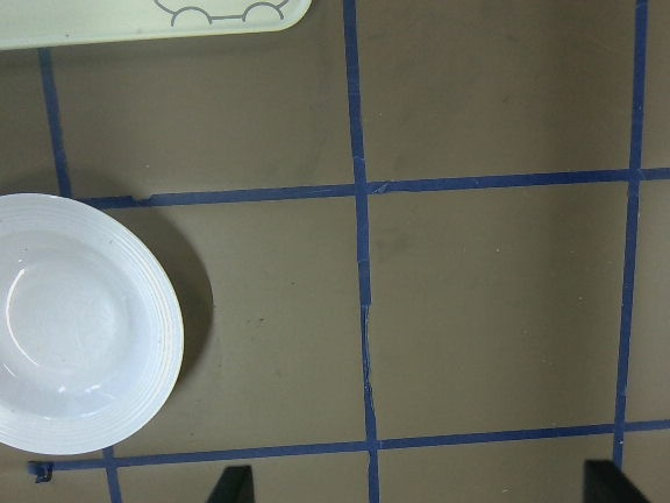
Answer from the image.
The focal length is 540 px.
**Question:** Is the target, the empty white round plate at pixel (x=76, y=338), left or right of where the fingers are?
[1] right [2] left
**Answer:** [2]

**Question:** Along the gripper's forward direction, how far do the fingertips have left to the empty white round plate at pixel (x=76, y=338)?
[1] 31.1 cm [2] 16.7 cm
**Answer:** [1]

